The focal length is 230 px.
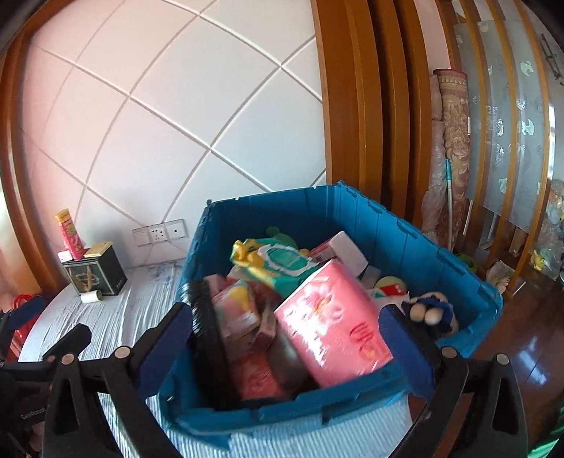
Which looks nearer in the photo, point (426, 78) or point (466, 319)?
point (466, 319)

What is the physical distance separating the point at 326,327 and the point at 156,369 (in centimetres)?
16.0

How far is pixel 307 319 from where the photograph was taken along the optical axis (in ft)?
0.68

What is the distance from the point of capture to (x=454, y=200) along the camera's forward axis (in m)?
0.86

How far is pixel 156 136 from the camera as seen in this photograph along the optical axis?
2.226ft

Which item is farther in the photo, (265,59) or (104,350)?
(265,59)

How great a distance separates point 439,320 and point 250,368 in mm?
218

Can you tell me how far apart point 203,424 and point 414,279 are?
0.37 meters

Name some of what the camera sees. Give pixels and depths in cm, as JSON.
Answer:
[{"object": "black roll", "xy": [208, 332], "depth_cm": 20.0}, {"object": "blue crate", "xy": [412, 241], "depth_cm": 33.8}]

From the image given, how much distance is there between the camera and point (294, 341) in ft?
0.68

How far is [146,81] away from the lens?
1.897 ft

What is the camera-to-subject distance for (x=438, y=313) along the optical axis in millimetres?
191

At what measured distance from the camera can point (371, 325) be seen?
0.17m

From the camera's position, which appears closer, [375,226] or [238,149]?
[375,226]

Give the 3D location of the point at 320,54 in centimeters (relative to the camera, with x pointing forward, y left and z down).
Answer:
(60.2, -13.0, -61.3)

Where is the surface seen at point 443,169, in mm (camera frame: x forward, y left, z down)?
(810, -734, -282)

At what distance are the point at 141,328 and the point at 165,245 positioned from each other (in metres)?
0.40

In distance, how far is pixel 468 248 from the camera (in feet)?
3.29
